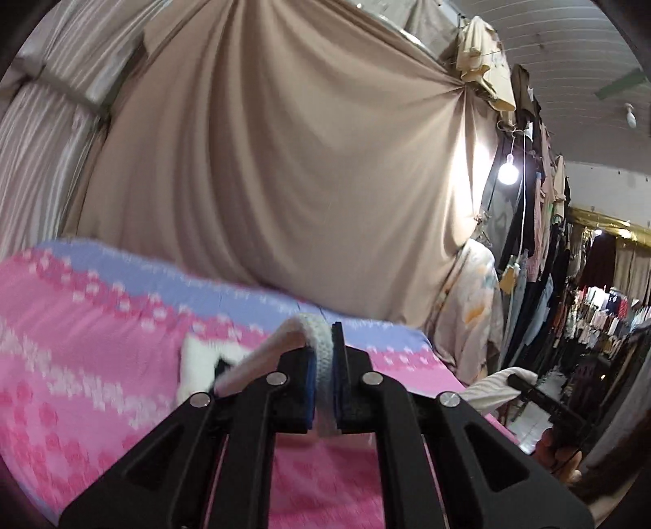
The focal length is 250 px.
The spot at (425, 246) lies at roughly 969 millimetres from the camera.
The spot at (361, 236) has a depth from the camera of 843 millimetres.
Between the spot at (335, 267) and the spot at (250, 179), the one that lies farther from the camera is the spot at (335, 267).
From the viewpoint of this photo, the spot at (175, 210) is 655 millimetres away.
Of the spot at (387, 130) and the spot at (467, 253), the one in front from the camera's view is the spot at (387, 130).
